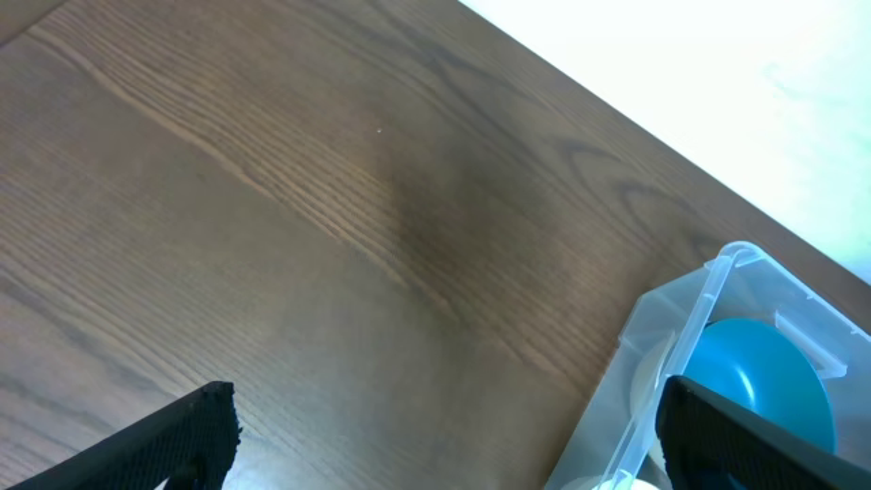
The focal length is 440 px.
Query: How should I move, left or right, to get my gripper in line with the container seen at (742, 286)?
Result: right
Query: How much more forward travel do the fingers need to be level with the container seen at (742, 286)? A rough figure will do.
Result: approximately 11 in
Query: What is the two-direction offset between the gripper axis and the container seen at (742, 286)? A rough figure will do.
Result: right by 11 in and down by 6 in
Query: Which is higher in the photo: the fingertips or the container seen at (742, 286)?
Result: the container seen at (742, 286)
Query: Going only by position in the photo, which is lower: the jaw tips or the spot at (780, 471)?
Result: the spot at (780, 471)
